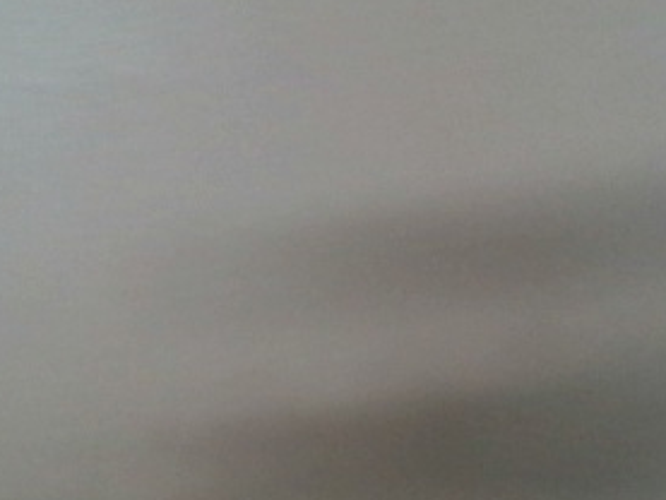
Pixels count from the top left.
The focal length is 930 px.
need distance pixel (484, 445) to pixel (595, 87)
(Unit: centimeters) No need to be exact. about 12 centimeters
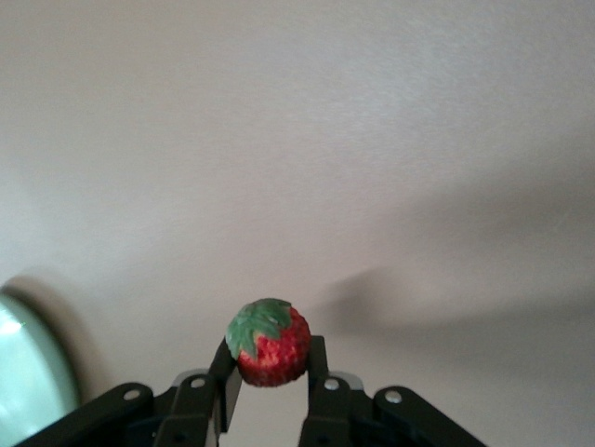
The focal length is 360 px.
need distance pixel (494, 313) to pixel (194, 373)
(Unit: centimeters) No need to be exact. about 13 centimeters
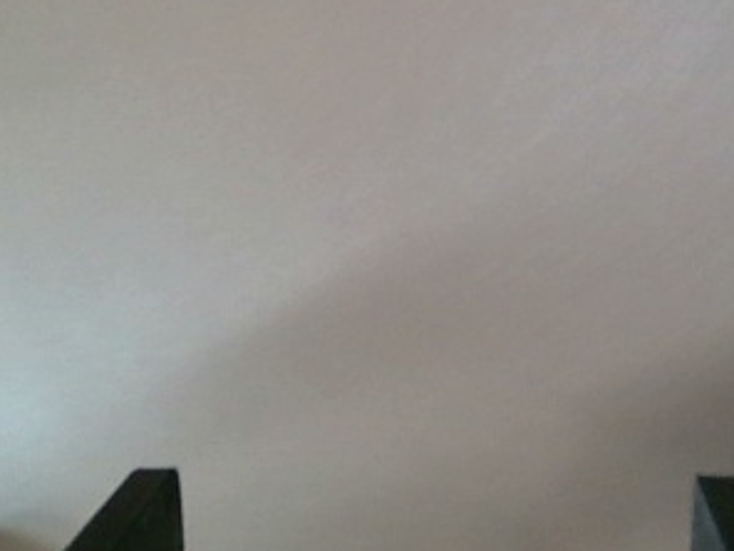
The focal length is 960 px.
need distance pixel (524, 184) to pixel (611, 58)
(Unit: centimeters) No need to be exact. about 4 centimeters
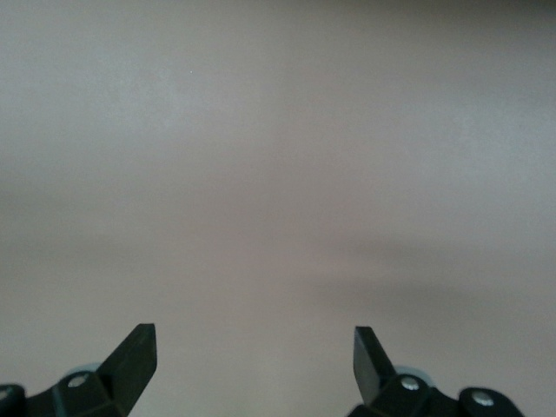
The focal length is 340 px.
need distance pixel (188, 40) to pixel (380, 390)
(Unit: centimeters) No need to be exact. about 55 centimeters
